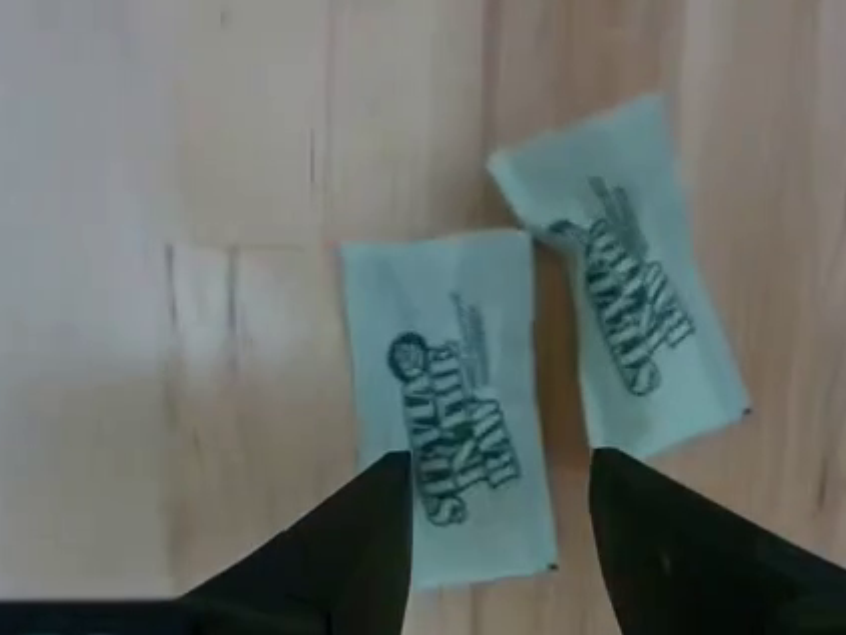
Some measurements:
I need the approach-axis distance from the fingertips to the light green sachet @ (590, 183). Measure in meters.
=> 0.014 m
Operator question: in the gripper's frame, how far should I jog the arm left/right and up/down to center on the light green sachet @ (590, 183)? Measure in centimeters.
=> 1.3 cm to the right; 4.7 cm up
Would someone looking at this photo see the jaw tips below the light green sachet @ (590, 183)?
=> yes
